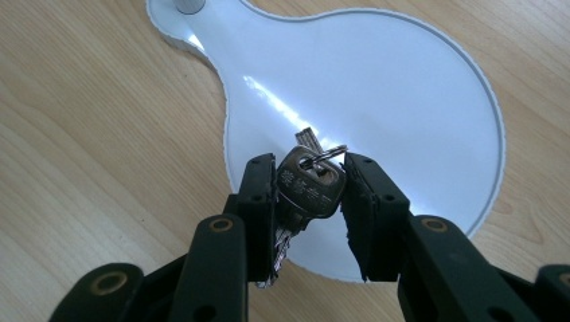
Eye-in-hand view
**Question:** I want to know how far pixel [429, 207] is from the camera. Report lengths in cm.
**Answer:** 17.4cm

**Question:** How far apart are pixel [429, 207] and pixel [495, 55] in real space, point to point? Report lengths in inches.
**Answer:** 4.5in

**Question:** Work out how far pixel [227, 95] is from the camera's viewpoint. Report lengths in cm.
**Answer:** 18.3cm

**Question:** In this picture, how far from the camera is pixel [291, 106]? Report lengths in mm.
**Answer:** 186mm

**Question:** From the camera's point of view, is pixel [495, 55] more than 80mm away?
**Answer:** yep

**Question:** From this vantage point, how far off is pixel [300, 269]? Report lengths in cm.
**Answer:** 18.4cm

